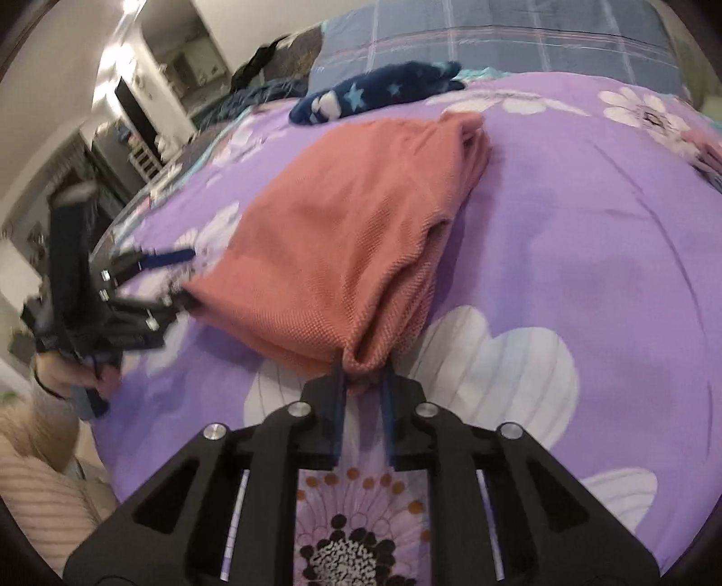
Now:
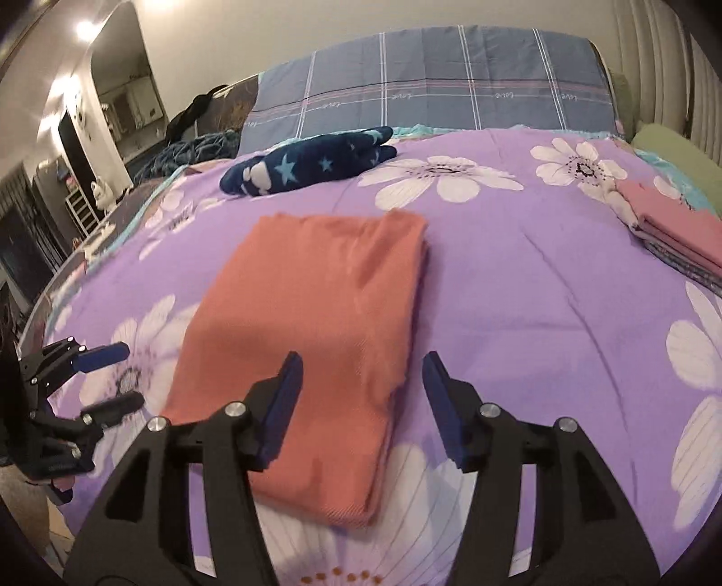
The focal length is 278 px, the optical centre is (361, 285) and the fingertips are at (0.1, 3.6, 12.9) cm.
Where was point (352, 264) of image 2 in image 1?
[412, 152]
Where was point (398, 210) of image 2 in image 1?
[463, 112]
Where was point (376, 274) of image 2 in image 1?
[435, 156]
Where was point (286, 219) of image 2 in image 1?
[354, 126]
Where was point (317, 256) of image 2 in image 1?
[380, 147]
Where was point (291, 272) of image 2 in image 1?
[355, 160]
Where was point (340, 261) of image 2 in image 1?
[401, 150]
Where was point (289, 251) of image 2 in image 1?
[352, 148]
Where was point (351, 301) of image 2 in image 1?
[408, 178]
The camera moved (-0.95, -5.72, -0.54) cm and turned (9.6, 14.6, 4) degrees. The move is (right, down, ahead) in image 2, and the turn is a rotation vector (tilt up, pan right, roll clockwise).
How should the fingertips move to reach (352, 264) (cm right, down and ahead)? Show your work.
Match in image 1: (412, 152)
Lens distortion: too large to triangulate
Depth: about 22.8 cm
Right of the camera = (x - centre x) * depth / focal length = (352 - 361) * 22.8 / 278 = -0.7 cm
Down from the camera = (y - centre y) * depth / focal length = (264 - 285) * 22.8 / 278 = -1.7 cm
From the fingertips = (right, down, depth) - fingertips = (-0.7, -1.7, 22.8) - (0.1, 3.6, 12.9) = (-0.8, -5.3, 9.9) cm
Between the fingers? no
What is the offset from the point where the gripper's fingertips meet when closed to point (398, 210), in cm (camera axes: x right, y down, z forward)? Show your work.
Match in image 1: (463, 112)
Lens distortion: too large to triangulate
Depth: about 25.6 cm
Right of the camera: about 3.5 cm
Down from the camera: about -7.1 cm
From the fingertips = (right, down, depth) - fingertips = (3.5, -7.1, 25.6) - (0.1, 3.6, 12.9) = (3.4, -10.7, 12.7) cm
Between the fingers? no
